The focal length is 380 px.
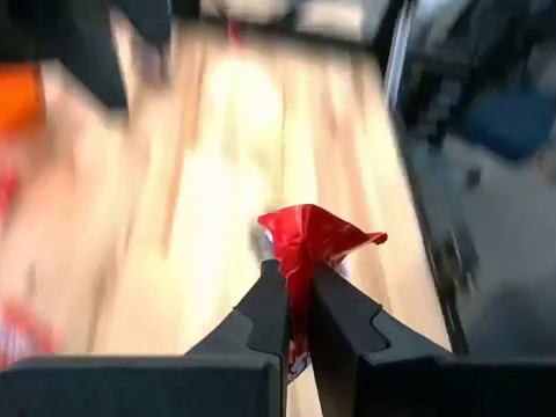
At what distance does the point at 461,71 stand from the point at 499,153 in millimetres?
601

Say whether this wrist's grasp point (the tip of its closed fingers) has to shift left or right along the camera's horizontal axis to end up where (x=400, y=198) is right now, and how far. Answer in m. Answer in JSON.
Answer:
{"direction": "right", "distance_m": 0.164}

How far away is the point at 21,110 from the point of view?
1.363ft

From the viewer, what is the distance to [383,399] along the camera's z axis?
0.049 meters

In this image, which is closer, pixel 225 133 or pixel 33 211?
pixel 33 211

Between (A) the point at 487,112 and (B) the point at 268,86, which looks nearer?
(B) the point at 268,86

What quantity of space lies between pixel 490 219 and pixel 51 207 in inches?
71.92

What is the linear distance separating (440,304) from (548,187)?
1.970 meters

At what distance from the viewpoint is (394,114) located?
0.638 m

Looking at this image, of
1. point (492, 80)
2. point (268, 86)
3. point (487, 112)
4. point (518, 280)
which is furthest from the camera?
point (518, 280)

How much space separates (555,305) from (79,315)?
5.910ft

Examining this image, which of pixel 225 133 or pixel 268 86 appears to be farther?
pixel 268 86

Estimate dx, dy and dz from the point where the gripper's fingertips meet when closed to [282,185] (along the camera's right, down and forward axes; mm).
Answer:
(0, -50, 387)

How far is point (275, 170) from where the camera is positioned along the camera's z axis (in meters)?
0.508

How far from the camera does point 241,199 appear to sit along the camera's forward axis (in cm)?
46.9

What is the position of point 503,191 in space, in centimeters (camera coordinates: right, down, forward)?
(110.8, -8.3, 188.5)

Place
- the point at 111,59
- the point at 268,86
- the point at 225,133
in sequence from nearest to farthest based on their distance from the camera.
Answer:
the point at 111,59
the point at 225,133
the point at 268,86

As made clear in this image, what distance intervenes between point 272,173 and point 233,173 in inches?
2.10

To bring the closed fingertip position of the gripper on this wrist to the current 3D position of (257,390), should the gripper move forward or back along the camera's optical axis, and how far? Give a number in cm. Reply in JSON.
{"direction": "back", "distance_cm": 7.4}

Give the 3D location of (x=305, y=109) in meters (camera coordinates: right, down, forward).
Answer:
(0.042, -0.156, 0.596)

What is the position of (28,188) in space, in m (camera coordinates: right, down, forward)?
(-0.283, -0.023, 0.411)

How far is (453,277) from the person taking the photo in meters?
0.434

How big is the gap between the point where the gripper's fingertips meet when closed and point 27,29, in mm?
184

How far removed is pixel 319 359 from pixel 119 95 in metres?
0.170

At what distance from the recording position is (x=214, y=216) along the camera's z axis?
17.59 inches

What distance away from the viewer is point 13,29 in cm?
17.9

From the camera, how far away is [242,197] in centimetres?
47.0
